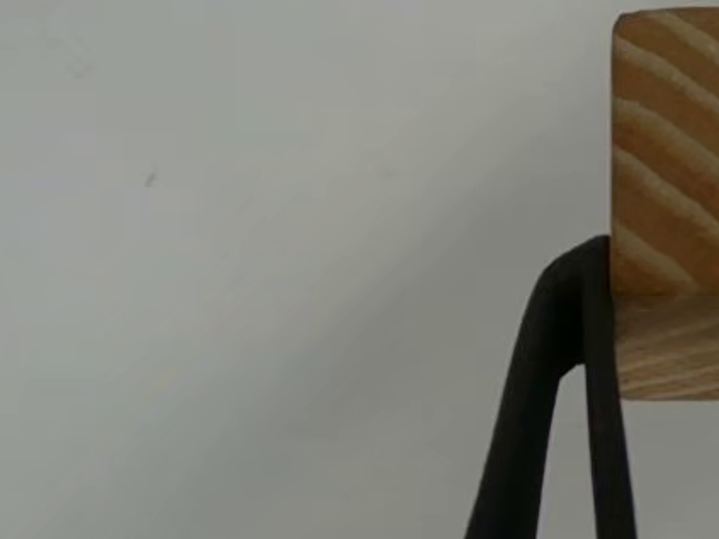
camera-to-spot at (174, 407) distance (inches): 15.5
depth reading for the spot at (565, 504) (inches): 14.6
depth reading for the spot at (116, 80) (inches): 14.2
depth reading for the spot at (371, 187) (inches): 13.8
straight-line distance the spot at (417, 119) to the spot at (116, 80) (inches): 3.5
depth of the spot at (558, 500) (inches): 14.5
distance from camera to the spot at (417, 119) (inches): 13.3
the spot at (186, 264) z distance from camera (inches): 14.8
